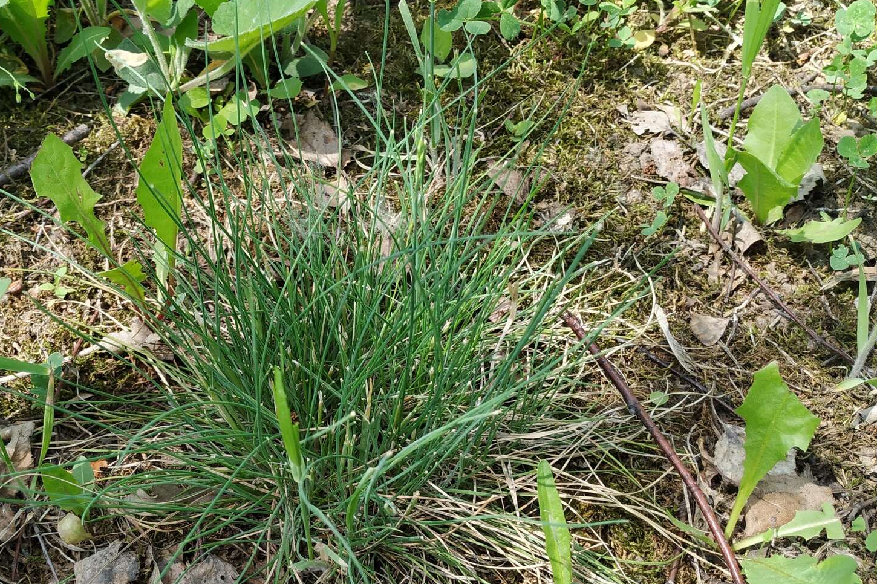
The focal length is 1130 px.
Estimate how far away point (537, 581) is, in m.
0.441
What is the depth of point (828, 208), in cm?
53.0
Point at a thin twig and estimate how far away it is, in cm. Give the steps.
Pixel: (769, 291)
Opposite edges: (685, 201), (850, 366)
Size in the image = sqrt((850 - 685)^2 + (366 - 201)^2) = 233 px
True size ≈ 10.3 cm
Depth = focal length * true size / size in the image = 1130 * 10.3 / 233 = 50.0 cm
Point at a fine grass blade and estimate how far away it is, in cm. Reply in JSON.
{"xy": [557, 557], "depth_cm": 39.3}
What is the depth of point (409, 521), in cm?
44.2
